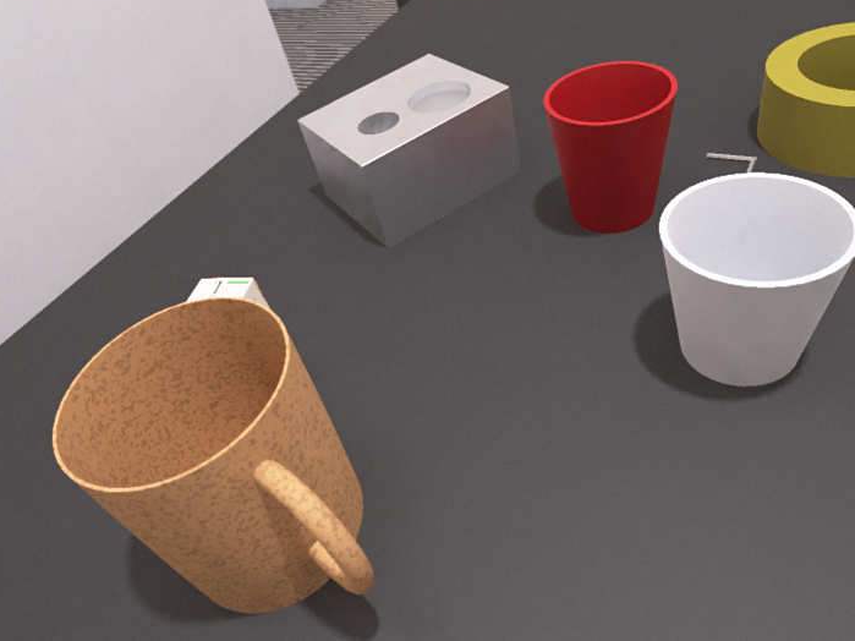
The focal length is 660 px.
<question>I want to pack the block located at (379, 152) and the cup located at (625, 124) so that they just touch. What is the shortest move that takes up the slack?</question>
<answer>~2 in</answer>
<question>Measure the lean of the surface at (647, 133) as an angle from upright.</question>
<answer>~8°</answer>
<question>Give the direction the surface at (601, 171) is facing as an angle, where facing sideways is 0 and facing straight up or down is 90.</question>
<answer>~8°</answer>
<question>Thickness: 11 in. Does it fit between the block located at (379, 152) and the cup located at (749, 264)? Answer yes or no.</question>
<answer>no</answer>
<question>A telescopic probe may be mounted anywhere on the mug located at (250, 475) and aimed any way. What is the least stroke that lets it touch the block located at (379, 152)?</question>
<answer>~6 in</answer>
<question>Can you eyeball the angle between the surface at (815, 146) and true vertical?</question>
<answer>~0°</answer>
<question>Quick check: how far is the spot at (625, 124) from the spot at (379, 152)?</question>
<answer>~6 in</answer>
